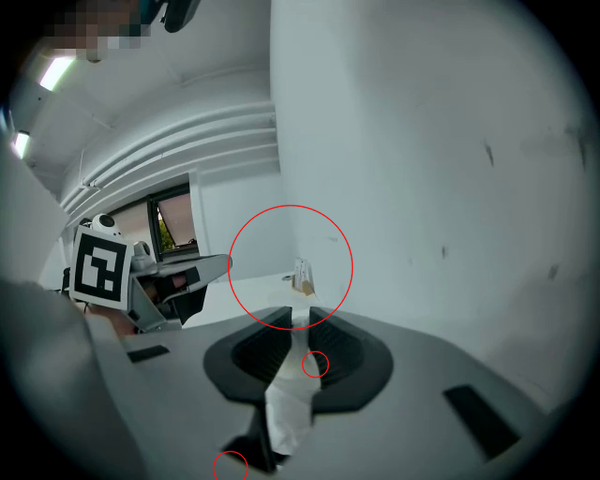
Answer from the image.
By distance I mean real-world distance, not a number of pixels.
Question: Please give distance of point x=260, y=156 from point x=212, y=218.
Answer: 0.80m

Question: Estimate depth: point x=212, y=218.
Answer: 1.23m

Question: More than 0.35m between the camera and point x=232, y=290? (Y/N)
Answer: Y

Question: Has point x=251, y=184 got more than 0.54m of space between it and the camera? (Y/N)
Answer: Y

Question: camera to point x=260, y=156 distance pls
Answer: 1.34m

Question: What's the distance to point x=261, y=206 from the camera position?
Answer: 1.34m

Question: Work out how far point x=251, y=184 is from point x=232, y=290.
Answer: 1.06m

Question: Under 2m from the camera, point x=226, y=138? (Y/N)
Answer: Y

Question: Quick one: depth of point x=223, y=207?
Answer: 1.26m

